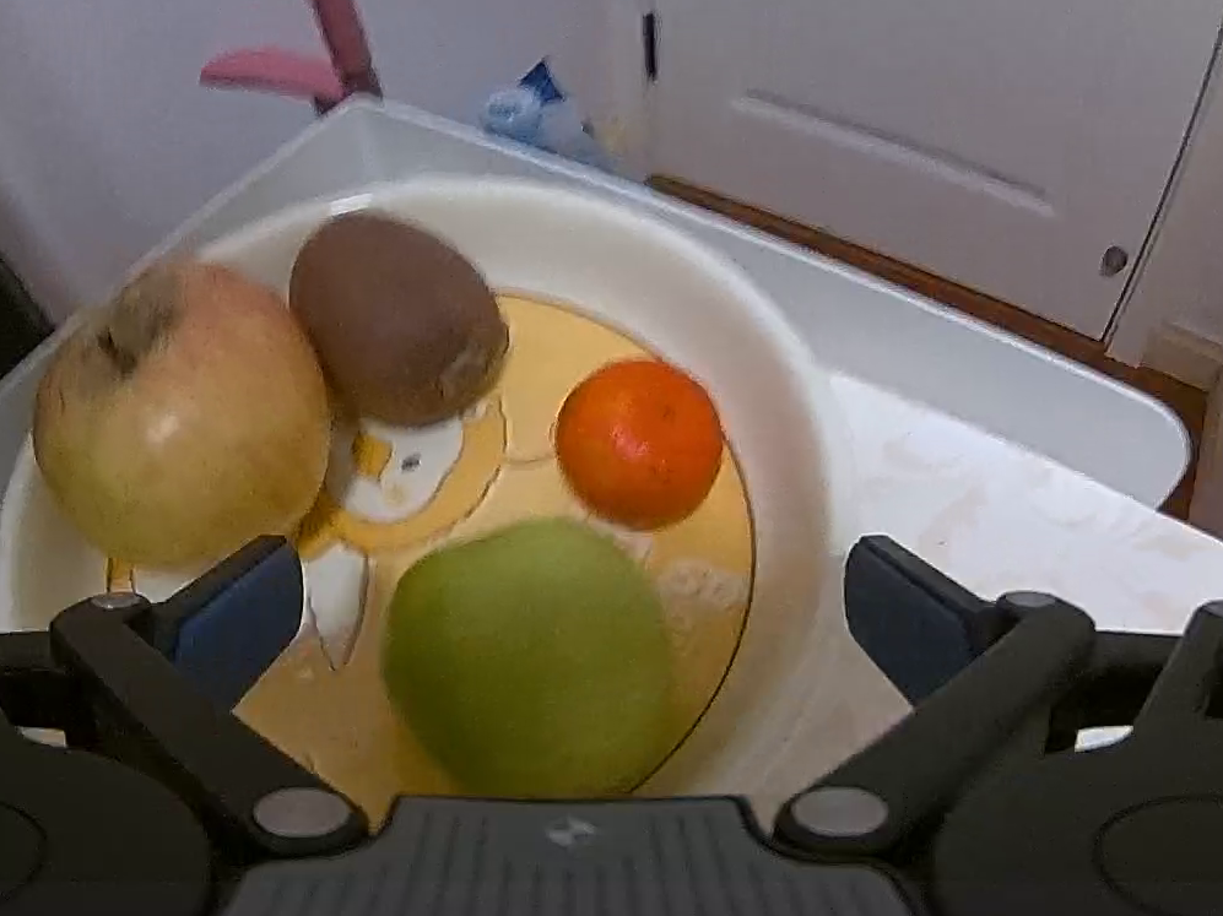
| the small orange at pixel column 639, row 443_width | 1.5 inches |
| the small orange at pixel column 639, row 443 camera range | 7.9 inches |
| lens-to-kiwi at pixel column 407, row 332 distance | 8.8 inches |
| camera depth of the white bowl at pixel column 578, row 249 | 10.0 inches |
